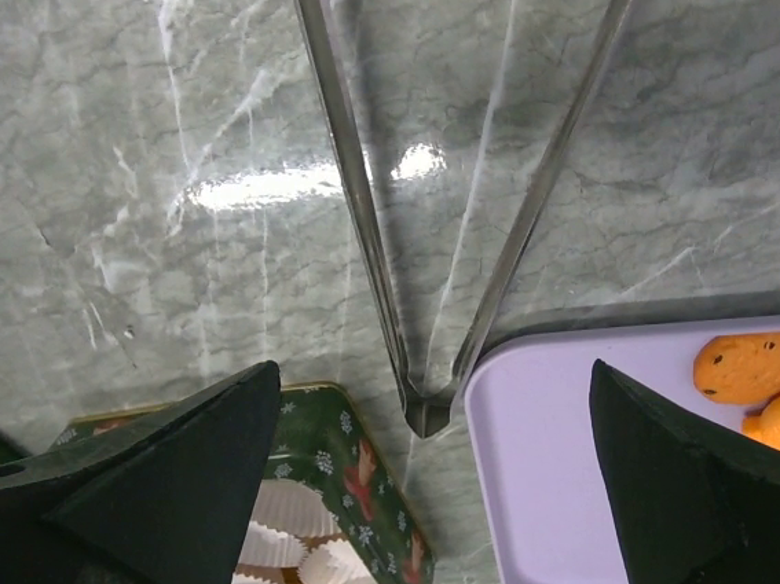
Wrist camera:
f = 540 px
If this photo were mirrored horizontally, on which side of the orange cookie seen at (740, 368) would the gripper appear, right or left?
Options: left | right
right

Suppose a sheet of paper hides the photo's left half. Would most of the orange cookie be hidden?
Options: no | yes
no

